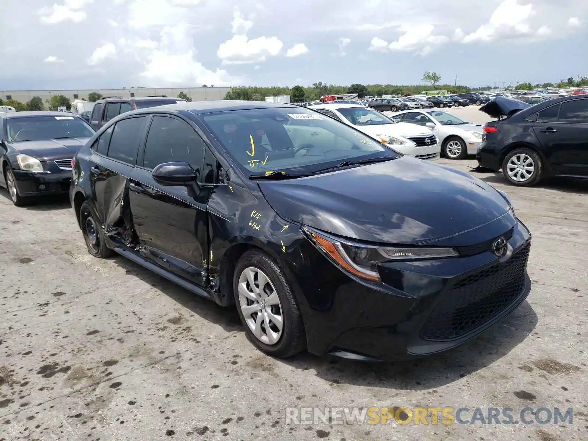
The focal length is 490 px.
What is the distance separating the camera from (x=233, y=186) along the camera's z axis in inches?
134

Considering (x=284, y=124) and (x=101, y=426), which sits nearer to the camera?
(x=101, y=426)

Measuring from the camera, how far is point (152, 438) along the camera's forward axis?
2.57 metres

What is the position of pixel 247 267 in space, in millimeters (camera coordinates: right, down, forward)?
(-307, 309, 3240)

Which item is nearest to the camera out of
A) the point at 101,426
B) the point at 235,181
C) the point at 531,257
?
the point at 101,426

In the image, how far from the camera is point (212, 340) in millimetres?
3594

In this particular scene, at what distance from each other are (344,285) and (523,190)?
6707 millimetres

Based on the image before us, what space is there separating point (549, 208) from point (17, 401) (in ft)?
22.2

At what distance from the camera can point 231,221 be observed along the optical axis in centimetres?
332

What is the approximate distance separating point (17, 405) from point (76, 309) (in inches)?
55.6

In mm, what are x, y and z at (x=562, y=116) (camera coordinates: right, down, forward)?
(4390, -1701, 8078)

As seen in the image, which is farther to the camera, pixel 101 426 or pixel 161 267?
pixel 161 267

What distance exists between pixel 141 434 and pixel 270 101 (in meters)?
3.26

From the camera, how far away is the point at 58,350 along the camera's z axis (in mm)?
3586

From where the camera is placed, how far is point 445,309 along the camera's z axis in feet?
8.98

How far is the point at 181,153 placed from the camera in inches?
155

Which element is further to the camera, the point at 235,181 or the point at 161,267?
the point at 161,267

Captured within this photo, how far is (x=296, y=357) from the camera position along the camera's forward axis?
328 centimetres

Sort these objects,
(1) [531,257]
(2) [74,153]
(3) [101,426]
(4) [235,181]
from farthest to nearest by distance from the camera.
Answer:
(2) [74,153] > (1) [531,257] > (4) [235,181] > (3) [101,426]

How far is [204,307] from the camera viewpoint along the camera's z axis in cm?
420

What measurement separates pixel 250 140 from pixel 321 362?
171 cm

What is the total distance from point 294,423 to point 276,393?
31 centimetres

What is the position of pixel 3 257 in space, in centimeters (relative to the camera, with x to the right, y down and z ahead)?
(-345, 44, 586)
